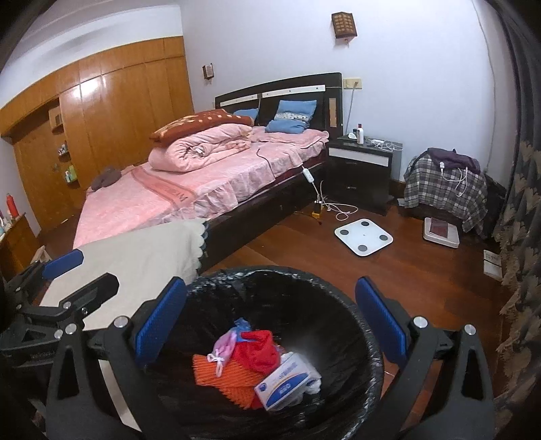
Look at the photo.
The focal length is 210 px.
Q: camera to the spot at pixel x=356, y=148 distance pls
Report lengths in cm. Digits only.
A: 123.1
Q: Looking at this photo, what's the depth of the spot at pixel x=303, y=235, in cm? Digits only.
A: 128.3
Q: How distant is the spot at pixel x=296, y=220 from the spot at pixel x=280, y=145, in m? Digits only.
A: 0.574
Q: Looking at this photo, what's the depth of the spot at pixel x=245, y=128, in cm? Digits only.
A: 142.0
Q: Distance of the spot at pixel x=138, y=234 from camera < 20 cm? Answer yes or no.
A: no
